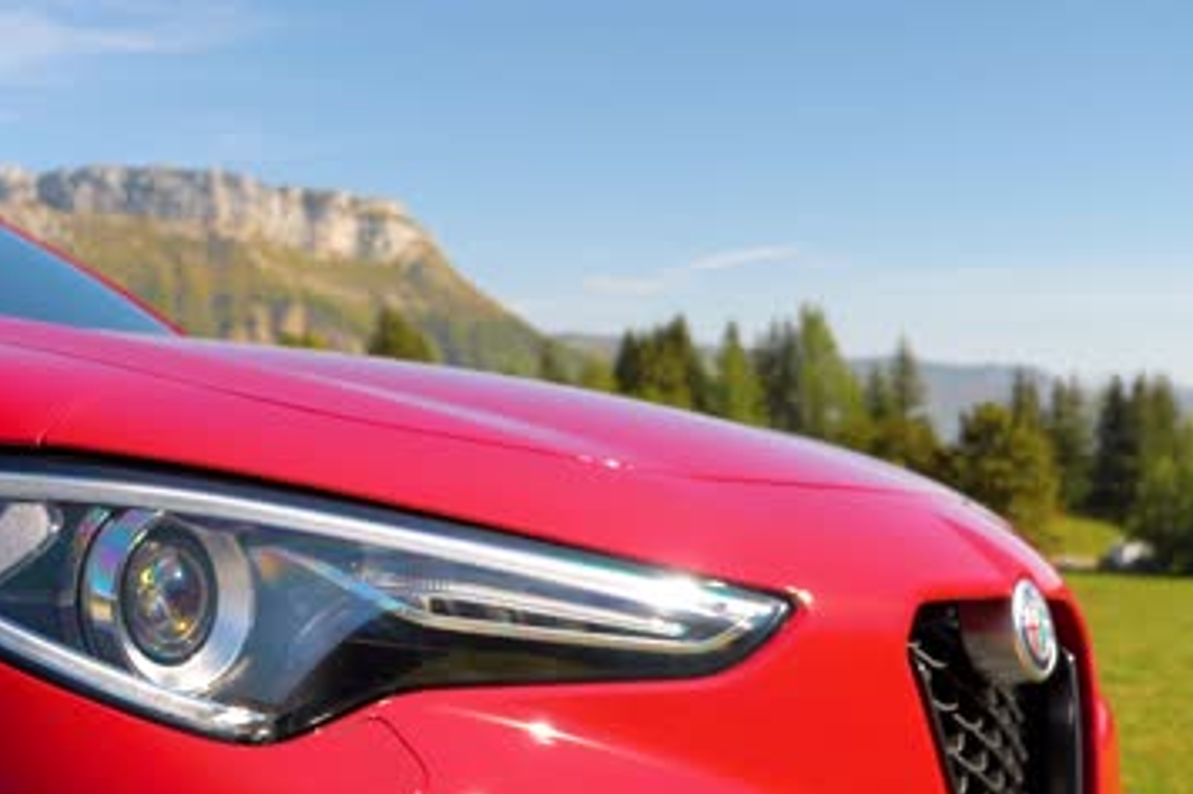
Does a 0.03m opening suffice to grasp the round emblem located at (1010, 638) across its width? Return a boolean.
False
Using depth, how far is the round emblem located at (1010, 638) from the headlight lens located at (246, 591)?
Roughly 0.55m
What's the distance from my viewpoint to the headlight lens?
Roughly 1.50m
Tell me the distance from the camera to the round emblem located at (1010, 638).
Roughly 1.73m
